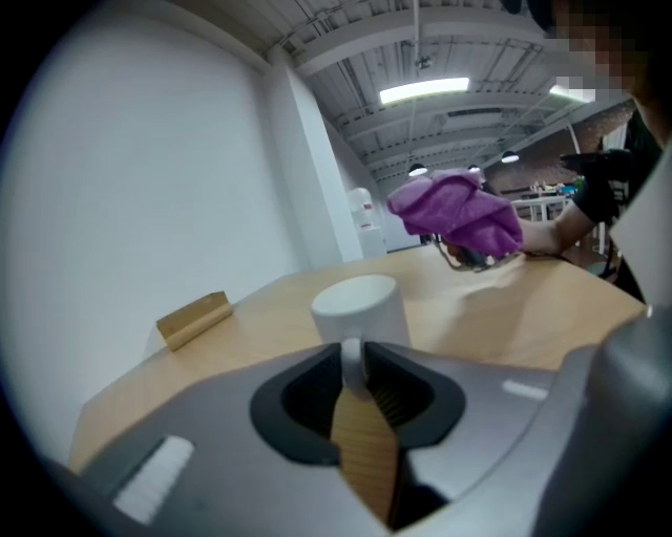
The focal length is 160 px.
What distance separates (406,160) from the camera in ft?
13.025

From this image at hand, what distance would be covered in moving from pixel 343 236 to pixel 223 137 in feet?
3.129

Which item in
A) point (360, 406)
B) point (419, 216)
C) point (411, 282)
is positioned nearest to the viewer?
point (360, 406)

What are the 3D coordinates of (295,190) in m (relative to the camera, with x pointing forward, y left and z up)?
(0.990, 0.336, 0.517)

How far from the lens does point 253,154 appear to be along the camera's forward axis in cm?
74.1

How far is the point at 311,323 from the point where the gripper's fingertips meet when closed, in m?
0.198

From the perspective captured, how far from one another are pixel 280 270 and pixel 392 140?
427.0 centimetres

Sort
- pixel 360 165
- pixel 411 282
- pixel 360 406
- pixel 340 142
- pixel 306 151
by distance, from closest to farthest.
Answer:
pixel 360 406 → pixel 411 282 → pixel 306 151 → pixel 340 142 → pixel 360 165

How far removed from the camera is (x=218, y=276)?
1.743 ft

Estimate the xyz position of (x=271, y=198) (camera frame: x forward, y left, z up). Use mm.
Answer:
(852, 439, 403)

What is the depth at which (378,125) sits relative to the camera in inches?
90.22

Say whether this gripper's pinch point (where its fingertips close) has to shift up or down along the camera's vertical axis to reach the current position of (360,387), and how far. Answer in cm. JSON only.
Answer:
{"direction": "down", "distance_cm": 2.9}

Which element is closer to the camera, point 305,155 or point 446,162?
point 305,155

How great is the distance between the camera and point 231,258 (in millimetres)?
594

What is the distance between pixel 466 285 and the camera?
252 millimetres

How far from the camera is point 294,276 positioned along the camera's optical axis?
74.0 centimetres

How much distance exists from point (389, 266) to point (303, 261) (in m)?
0.694

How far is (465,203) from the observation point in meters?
0.130

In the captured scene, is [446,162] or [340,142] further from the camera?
[446,162]

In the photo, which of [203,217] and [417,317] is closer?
[417,317]

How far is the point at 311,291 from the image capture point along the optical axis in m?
0.470

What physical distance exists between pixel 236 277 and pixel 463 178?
2.521 feet

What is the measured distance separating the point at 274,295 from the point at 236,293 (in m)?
0.216

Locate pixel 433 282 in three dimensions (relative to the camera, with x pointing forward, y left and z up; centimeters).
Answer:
(30.6, -18.5, -3.5)

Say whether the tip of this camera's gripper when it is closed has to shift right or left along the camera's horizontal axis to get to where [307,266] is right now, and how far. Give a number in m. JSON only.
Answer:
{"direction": "left", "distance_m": 0.269}

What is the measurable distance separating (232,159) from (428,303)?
1008mm

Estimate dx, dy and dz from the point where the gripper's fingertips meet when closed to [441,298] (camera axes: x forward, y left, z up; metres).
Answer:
(0.134, -0.158, -0.003)
